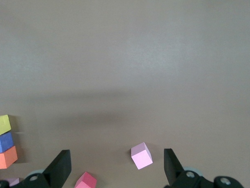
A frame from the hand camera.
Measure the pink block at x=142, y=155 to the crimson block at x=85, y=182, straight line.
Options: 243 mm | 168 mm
243 mm
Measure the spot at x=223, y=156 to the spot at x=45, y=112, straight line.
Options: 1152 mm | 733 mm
733 mm
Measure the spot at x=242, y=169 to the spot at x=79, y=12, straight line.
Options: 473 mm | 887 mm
887 mm
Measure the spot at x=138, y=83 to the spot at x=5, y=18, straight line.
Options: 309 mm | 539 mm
539 mm
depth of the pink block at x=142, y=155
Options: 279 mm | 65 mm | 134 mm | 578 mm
578 mm
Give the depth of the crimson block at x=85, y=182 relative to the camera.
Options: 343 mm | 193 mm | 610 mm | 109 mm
610 mm
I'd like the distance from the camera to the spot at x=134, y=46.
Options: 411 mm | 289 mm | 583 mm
583 mm
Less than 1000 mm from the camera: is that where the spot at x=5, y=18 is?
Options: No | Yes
Yes
